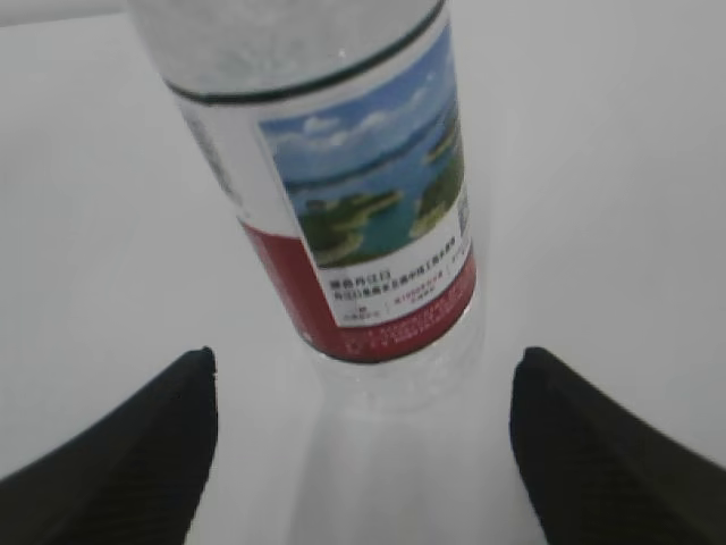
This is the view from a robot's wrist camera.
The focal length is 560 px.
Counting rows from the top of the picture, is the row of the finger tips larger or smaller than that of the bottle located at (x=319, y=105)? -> larger
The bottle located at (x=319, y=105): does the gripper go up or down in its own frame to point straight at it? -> up
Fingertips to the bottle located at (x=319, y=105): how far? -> 56 millimetres
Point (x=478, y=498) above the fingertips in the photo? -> no
